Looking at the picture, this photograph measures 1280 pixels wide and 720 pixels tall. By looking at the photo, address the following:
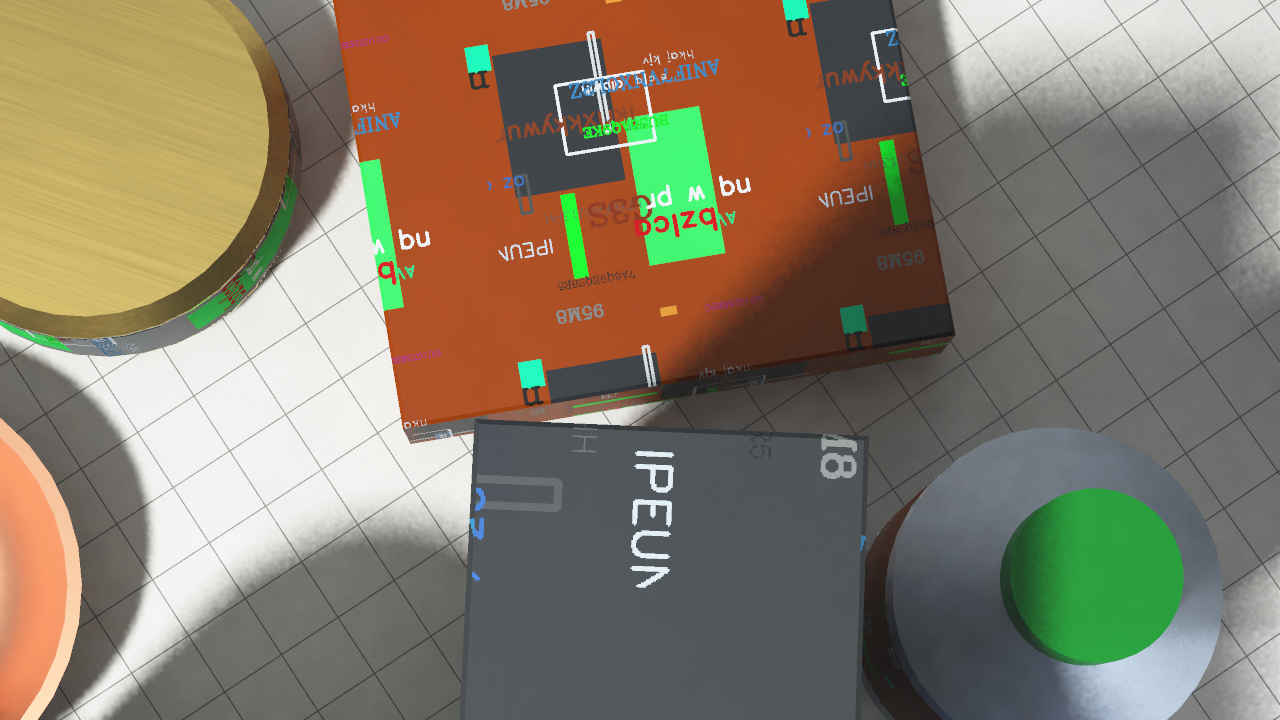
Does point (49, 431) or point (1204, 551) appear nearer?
point (1204, 551)

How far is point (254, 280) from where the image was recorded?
0.65 meters

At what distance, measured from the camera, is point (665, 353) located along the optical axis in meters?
0.63

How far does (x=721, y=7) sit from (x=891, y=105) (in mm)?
42

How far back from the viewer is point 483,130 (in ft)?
2.10

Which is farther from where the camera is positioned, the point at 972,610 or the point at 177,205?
the point at 177,205

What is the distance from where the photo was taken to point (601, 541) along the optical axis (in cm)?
43.7

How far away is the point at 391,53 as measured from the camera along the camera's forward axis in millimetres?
641

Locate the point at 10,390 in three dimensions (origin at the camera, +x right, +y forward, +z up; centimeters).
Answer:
(-13.9, 65.9, -0.7)

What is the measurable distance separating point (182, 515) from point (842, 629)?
0.26m

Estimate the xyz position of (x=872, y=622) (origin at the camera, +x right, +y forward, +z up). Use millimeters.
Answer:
(46, 597, -52)

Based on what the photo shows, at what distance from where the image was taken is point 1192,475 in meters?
0.66

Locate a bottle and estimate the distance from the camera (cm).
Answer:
(1042, 587), 51.4 cm

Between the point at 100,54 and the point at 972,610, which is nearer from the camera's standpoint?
the point at 972,610

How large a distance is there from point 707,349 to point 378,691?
0.10m

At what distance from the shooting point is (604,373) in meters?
0.63

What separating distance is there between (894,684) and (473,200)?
13.8cm

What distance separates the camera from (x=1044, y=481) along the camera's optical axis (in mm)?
542
